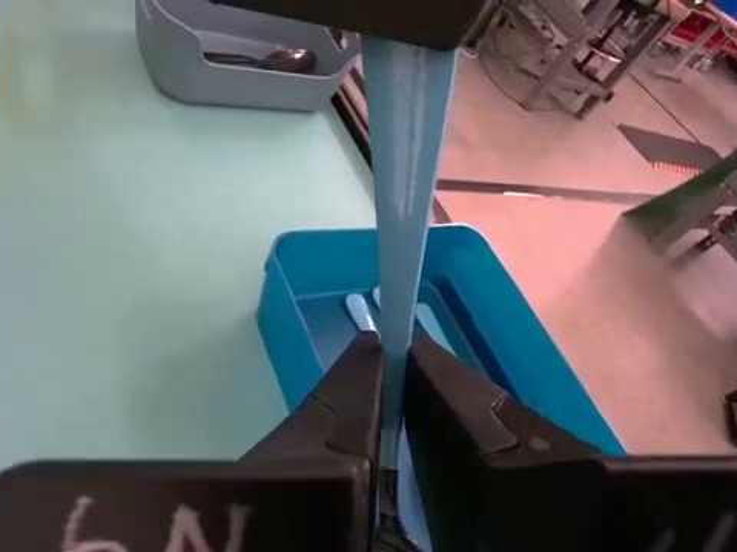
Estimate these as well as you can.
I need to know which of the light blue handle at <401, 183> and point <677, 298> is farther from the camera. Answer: Between point <677, 298> and the light blue handle at <401, 183>, the one that lies farther from the camera is point <677, 298>.
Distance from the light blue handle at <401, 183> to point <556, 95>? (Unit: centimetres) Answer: The distance from point <556, 95> to the light blue handle at <401, 183> is 376.4 centimetres.
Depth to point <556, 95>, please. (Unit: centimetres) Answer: The camera sees point <556, 95> at a depth of 341.4 centimetres.
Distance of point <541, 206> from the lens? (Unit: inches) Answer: The estimated depth of point <541, 206> from the camera is 96.0 inches.
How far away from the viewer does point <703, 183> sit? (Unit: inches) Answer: Point <703, 183> lies at roughly 99.1 inches from the camera.
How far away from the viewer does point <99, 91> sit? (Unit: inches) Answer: From the lens, point <99, 91> is about 16.2 inches away.
